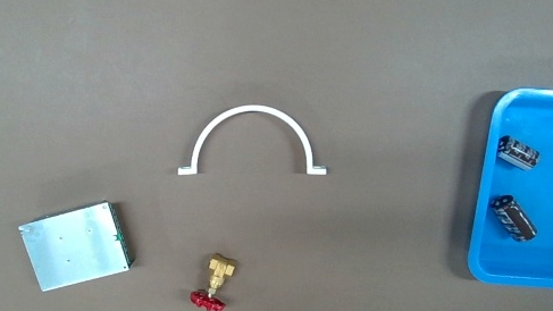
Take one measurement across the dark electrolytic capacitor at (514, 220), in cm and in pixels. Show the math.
Real span ~ 6.6 cm
Edge pixels: (498, 197), (528, 239)
Span in the image = sqrt((528 - 498)**2 + (239 - 197)**2) = 52 px
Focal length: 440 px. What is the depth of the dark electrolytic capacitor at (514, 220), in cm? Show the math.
Distance = focal length * real span / span in the image = 440 * 6.6 / 52 = 55.8 cm
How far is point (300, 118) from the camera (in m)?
0.599
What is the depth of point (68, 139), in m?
0.614
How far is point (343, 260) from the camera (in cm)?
63.0
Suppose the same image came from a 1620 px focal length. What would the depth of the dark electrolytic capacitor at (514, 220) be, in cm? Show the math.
Distance = focal length * real span / span in the image = 1620 * 6.6 / 52 = 205.6 cm
